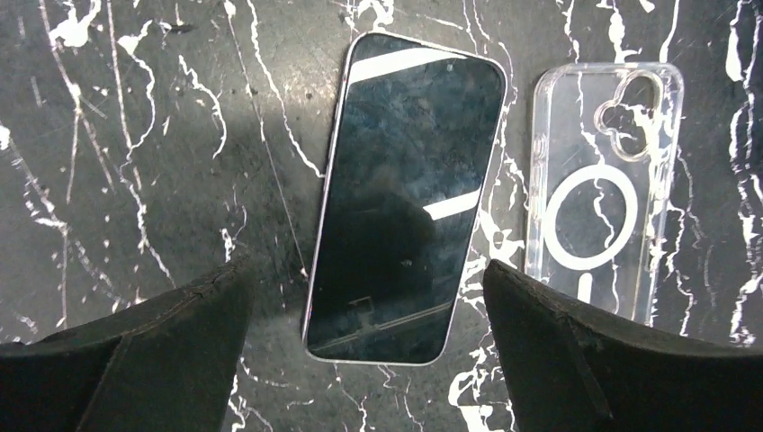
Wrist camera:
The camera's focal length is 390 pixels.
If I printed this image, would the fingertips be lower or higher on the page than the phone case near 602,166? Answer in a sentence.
The fingertips are lower in the image.

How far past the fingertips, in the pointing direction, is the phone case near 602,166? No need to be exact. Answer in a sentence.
Along the gripper's pointing direction, the phone case near 602,166 lies ahead of the fingertips by 7 centimeters.

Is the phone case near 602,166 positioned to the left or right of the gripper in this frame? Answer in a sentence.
With respect to the fingers, the phone case near 602,166 is located on the right.

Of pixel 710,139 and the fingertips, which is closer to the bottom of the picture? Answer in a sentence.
The fingertips are closer to the bottom edge than pixel 710,139.

